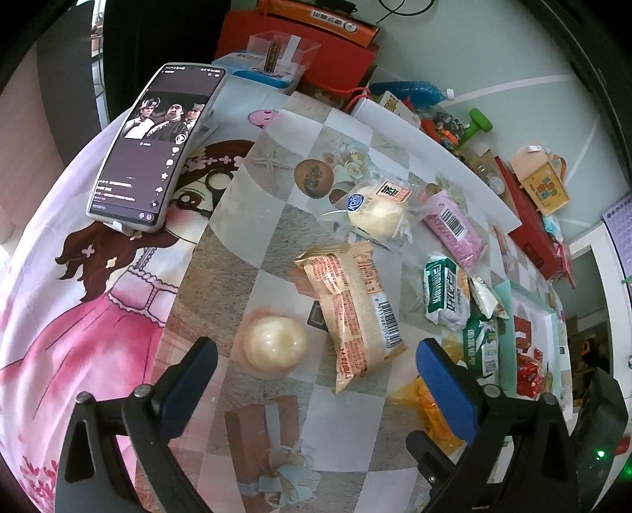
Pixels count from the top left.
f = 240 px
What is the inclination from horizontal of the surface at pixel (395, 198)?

27 deg

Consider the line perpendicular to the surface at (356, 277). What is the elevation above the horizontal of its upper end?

81 deg

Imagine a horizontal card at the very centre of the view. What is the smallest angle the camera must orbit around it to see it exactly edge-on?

57 deg

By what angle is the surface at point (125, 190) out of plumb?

70 deg

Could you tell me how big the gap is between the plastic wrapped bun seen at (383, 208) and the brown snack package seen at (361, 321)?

0.015 metres

